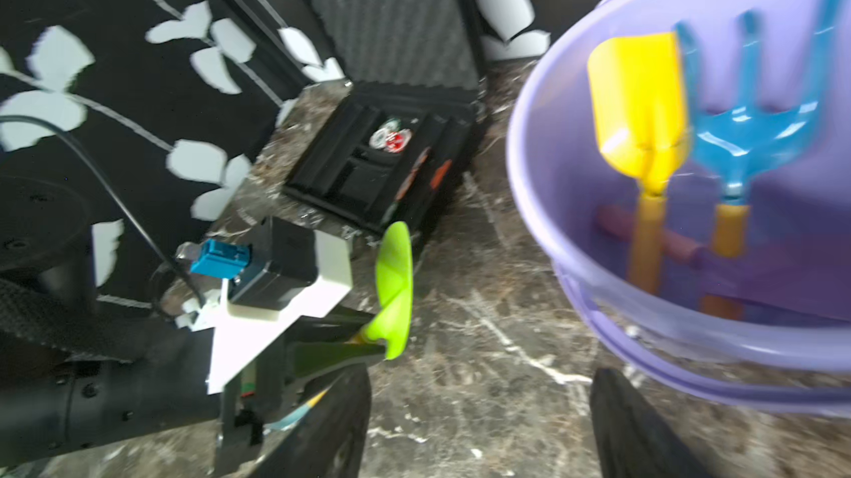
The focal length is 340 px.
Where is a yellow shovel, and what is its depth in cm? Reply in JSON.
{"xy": [636, 77], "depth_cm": 22.1}
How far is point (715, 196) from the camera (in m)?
0.25
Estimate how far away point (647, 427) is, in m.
0.07
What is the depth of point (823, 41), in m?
0.19
